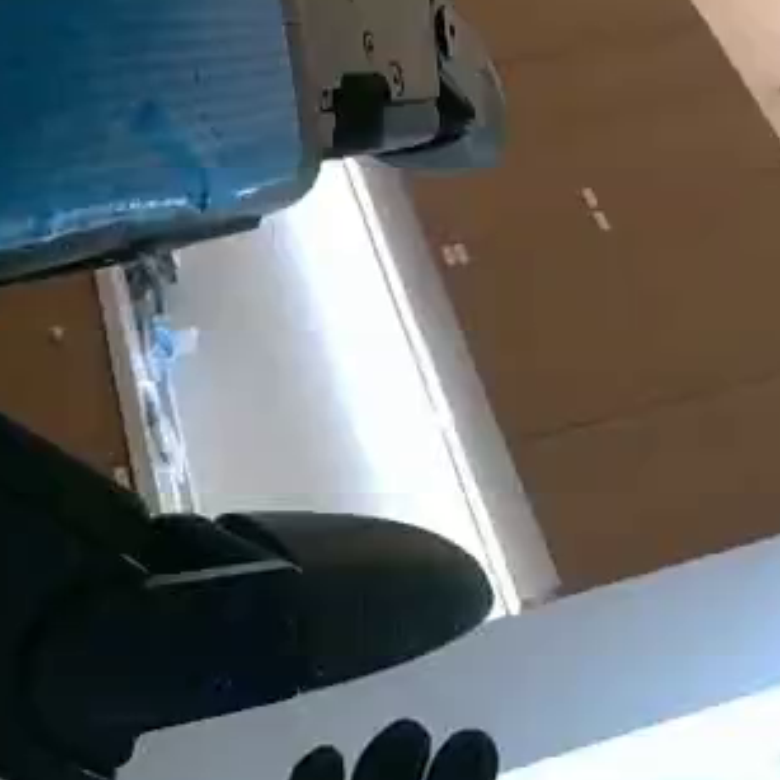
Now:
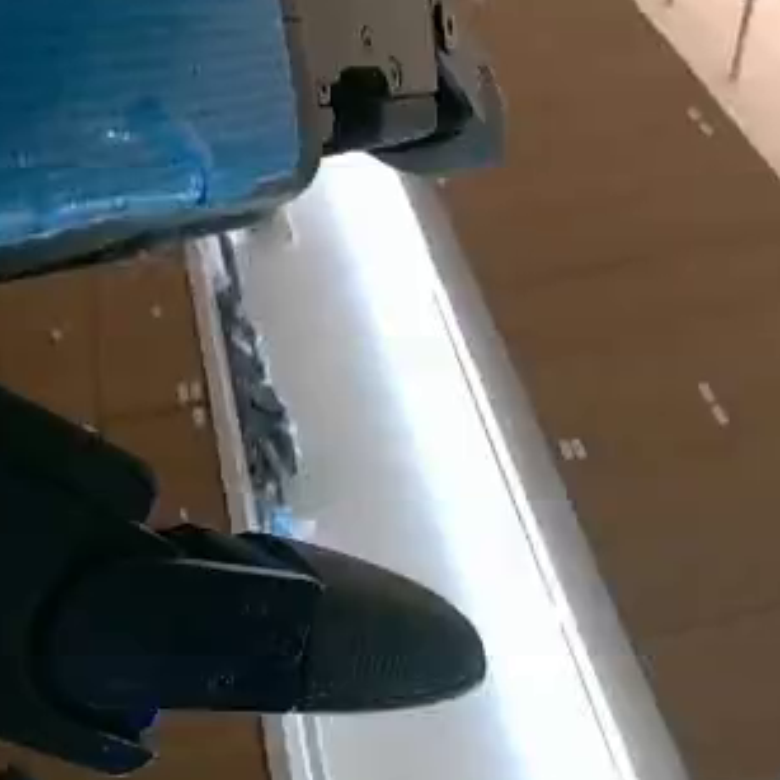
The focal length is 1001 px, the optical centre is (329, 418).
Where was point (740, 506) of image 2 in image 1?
[617, 312]
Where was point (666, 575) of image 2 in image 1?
[544, 380]
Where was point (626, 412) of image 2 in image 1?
[510, 218]
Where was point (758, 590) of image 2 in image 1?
[630, 394]
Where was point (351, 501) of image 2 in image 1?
[234, 313]
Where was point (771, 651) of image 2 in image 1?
[639, 451]
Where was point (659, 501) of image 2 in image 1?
[539, 308]
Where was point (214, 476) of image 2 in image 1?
[89, 285]
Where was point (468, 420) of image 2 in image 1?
[352, 226]
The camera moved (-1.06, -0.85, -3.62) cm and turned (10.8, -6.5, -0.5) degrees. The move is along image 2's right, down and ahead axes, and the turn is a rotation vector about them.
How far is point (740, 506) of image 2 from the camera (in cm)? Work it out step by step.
Same point in image 1: (617, 312)
Lens distortion: small
With the camera's turn undone = (617, 312) rotated by (-10.8, 6.5, 0.5) degrees = (744, 504)
Shift in x = 744 − 740 = 4 px, too small to triangulate
Depth by eye ≈ 191.8 cm
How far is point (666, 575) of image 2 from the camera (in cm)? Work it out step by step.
Same point in image 1: (544, 380)
Lens distortion: small
With the camera's turn undone = (544, 380) rotated by (-10.8, 6.5, 0.5) degrees = (669, 574)
Shift in x = 669 − 666 = 3 px, too small to triangulate
Depth by eye ≈ 186.4 cm
